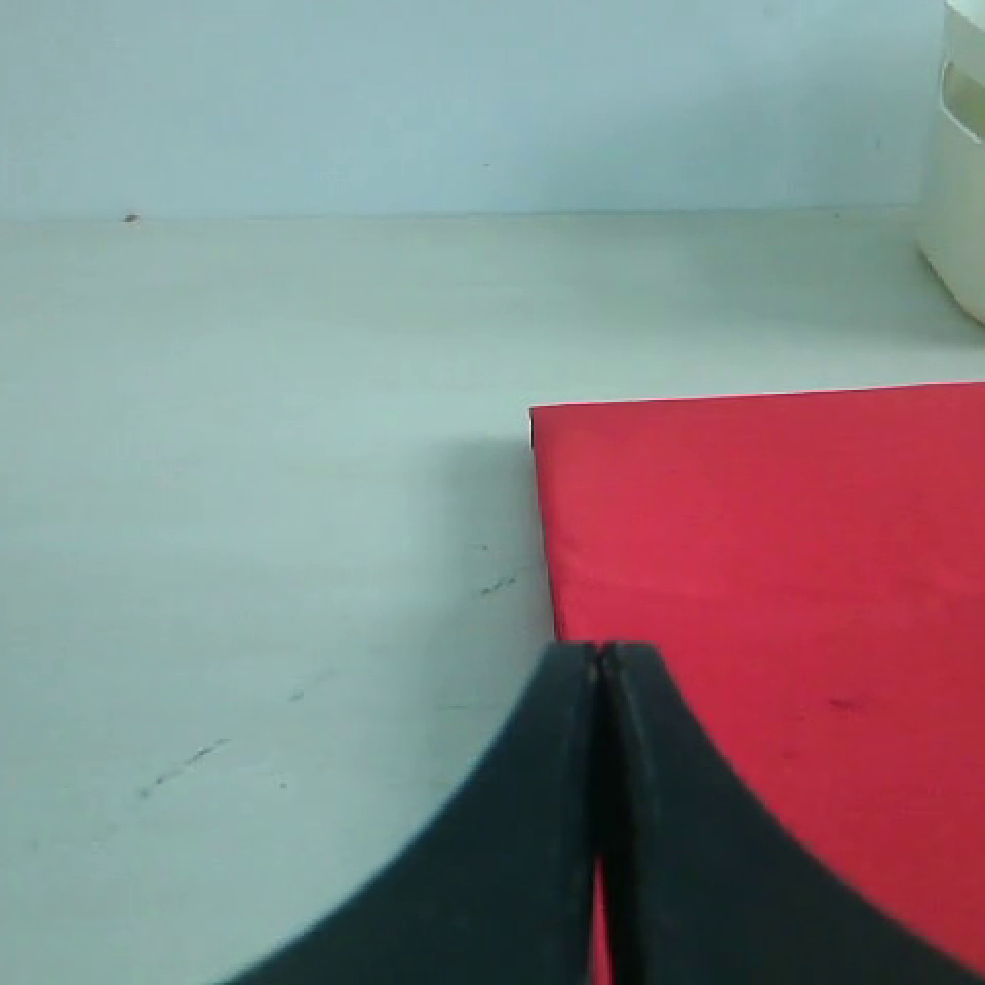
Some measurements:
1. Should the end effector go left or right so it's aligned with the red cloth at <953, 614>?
Right.
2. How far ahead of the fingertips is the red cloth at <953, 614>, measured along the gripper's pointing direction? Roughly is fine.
Around 20 centimeters.
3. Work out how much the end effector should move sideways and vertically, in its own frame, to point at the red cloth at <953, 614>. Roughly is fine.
Right by 12 centimeters; down by 10 centimeters.
